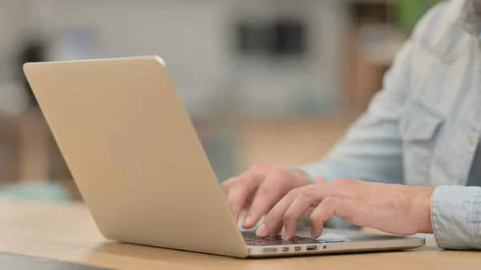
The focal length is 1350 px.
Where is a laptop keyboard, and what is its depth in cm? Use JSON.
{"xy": [280, 241], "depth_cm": 141.6}
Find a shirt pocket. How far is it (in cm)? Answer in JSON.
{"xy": [418, 141], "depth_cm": 192.3}
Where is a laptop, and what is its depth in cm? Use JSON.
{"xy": [155, 162], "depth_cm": 135.0}
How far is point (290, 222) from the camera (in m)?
1.425
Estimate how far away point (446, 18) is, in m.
1.942
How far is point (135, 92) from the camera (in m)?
1.306
